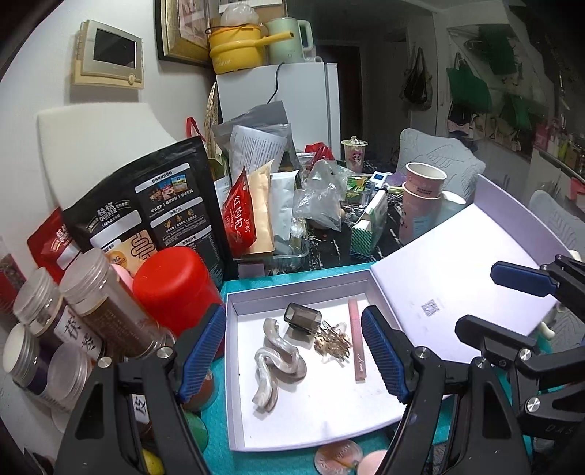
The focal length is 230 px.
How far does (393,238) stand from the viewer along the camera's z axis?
48.5 centimetres

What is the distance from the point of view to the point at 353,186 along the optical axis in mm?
572

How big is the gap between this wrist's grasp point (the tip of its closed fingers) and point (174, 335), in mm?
167

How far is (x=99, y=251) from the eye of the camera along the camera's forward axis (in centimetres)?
14.2

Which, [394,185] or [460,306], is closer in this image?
[460,306]

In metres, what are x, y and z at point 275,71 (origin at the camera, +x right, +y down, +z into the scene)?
(-0.061, -0.709, 0.697)

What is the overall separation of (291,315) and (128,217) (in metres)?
0.264

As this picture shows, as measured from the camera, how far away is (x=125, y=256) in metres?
0.250

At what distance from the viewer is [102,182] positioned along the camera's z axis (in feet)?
0.692

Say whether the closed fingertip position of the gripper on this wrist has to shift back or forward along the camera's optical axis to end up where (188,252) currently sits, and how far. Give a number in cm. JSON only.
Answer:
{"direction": "forward", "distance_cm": 12.1}

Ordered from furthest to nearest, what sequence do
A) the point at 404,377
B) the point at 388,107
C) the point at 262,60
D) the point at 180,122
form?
the point at 388,107 > the point at 262,60 > the point at 180,122 > the point at 404,377

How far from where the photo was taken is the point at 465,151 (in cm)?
50.0

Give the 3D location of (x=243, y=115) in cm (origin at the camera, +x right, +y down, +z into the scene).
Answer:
(-11.5, -32.0, 47.1)

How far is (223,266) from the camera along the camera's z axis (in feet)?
1.268

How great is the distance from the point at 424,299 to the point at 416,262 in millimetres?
61

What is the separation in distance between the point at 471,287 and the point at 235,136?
0.553 m

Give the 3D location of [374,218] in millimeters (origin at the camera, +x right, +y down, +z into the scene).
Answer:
(157, -54, 396)

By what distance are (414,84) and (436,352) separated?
7.516 ft

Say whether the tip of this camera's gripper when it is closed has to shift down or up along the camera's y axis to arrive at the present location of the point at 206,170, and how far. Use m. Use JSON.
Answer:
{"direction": "up", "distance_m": 0.147}

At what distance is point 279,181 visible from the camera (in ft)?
1.312

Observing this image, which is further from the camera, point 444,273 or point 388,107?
point 388,107

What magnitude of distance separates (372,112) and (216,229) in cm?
345.2

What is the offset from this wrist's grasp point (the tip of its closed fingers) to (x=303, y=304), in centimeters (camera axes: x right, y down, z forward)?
(2.0, 5.7, 22.0)

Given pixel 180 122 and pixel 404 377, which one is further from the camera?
pixel 180 122

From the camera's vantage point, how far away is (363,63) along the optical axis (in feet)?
8.066

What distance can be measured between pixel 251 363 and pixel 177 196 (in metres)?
0.258

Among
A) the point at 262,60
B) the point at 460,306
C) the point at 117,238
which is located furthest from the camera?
the point at 262,60
